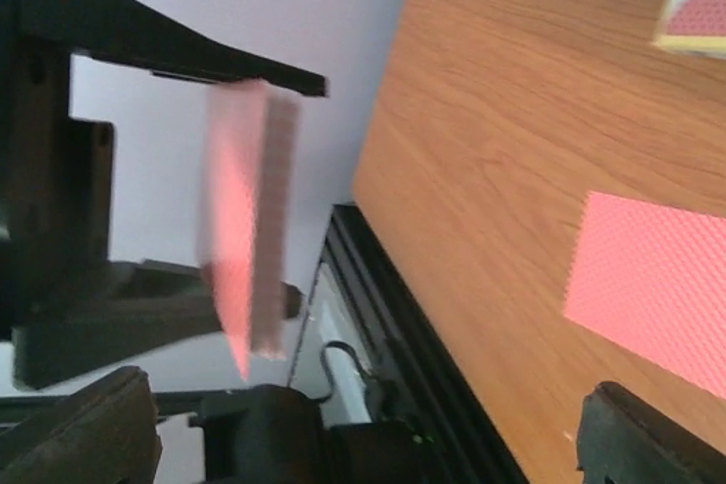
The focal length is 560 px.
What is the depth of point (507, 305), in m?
0.31
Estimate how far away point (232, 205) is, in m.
0.14
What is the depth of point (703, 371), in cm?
20.3
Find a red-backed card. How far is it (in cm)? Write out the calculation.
Location: (669, 281)
Endpoints: (648, 359), (685, 212)
Size in the image = √((685 − 648)² + (359 − 212)²) = 152 px
Physical size ≈ 6.1 cm
Distance from the camera = focal length × physical size ÷ size in the image = 560 × 6.1 ÷ 152 = 22.5 cm
